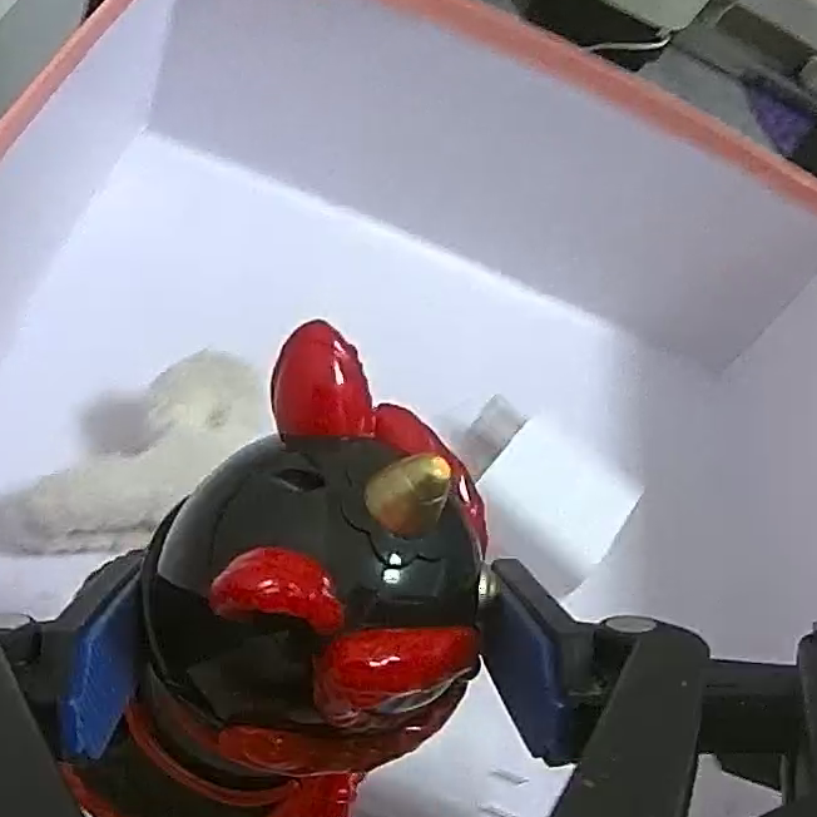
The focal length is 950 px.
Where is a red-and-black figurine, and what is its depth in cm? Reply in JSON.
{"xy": [322, 614], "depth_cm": 11.7}
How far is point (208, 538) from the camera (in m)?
0.128
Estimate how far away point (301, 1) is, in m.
0.340
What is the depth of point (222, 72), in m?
0.370
